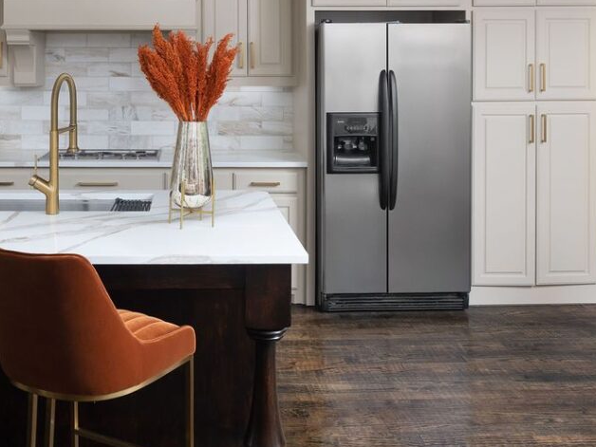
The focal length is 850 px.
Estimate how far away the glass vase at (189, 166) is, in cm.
270.7
